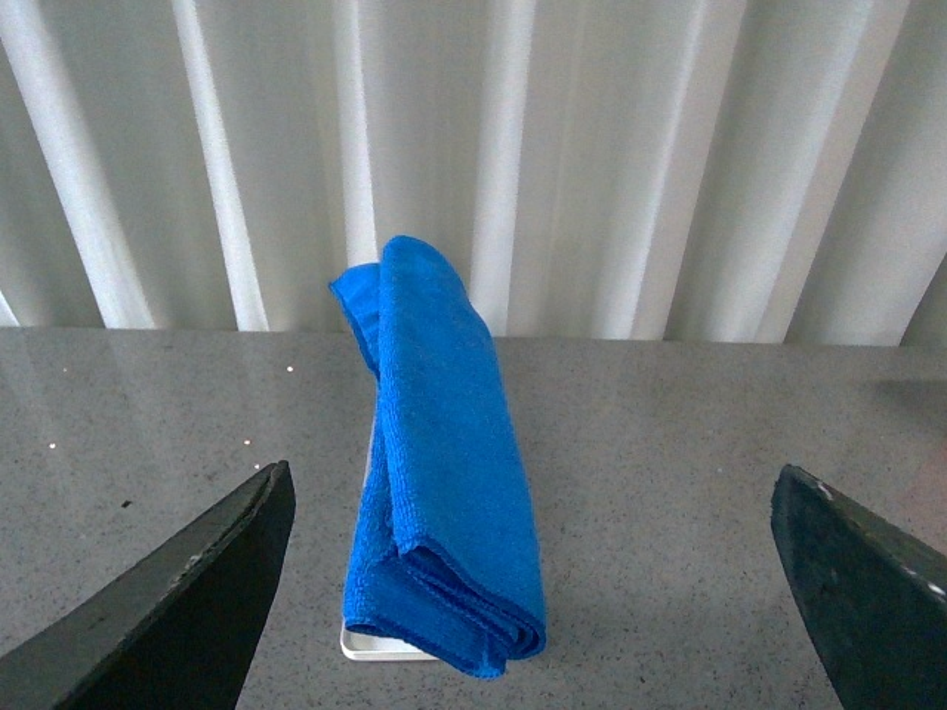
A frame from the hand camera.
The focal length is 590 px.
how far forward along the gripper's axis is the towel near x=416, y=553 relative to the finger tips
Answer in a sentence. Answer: To be level with the towel, the gripper must still advance 9.2 cm.
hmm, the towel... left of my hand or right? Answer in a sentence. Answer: Relative to the gripper, the towel is on the left.
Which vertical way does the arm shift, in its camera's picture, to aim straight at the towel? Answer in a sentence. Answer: Per the wrist feed, pointing the jaws at the towel needs a move down.
